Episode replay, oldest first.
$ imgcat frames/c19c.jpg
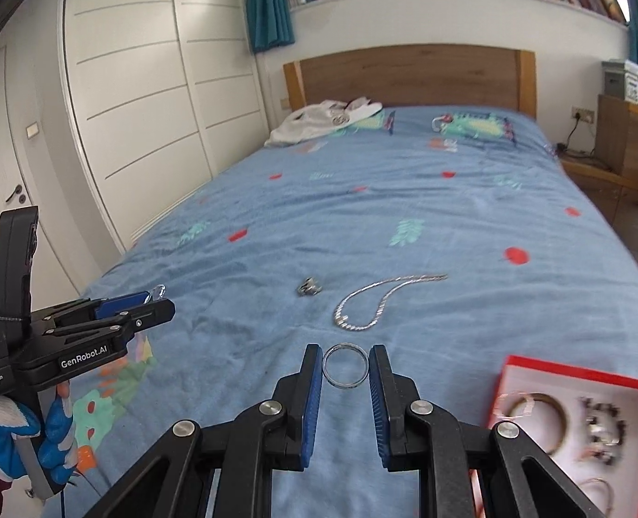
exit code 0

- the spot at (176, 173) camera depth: 1.335 metres
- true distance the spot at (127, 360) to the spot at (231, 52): 1.938 metres
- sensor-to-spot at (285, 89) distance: 1.794 metres
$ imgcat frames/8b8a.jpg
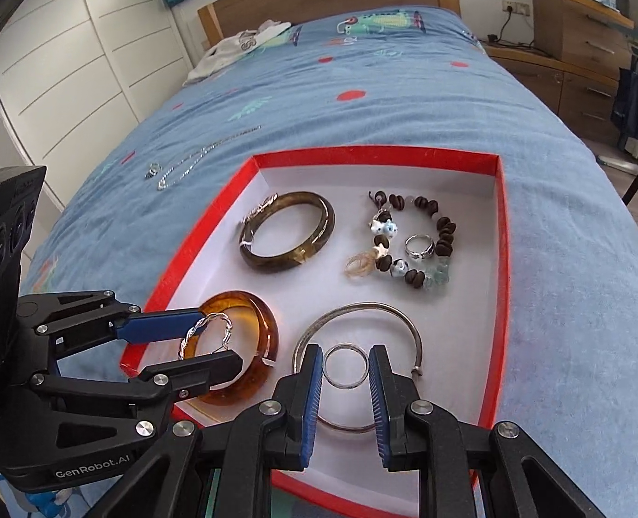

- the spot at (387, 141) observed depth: 0.259 metres
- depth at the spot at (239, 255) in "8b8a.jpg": 0.218 metres
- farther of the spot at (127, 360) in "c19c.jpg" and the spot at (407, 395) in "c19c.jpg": The spot at (127, 360) in "c19c.jpg"
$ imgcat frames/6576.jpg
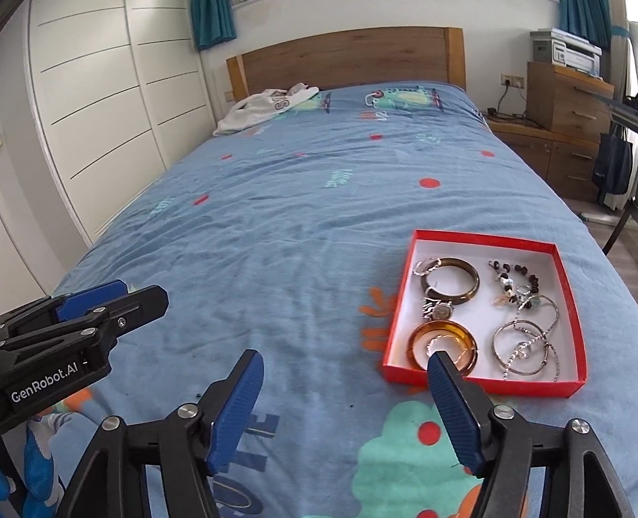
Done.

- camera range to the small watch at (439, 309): 0.290 metres
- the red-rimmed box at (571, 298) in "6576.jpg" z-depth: 0.223 metres
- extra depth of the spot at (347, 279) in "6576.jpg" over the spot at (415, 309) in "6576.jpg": 0.056 metres
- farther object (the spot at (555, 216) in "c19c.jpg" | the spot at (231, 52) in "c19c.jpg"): The spot at (231, 52) in "c19c.jpg"
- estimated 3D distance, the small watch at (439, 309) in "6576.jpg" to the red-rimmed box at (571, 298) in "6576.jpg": 0.162 metres
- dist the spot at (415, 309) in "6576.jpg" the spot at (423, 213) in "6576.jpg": 0.208 metres
